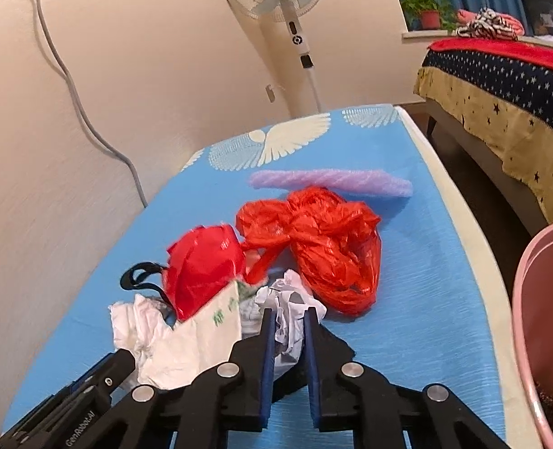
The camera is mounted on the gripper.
When the orange bag near (330,243) and pixel (441,37) are compared by distance to the camera, the closer is the orange bag near (330,243).
In this image, the depth of pixel (136,206) is roughly 471 mm.
Of the standing fan near (297,39) and the purple foam strip near (330,180), the one nearer the lens is the purple foam strip.
Checking the crumpled printed paper ball near (289,311) against pixel (385,83), the one with less depth is the crumpled printed paper ball near (289,311).
The photo places pixel (420,39) at a depth of 1149 mm.
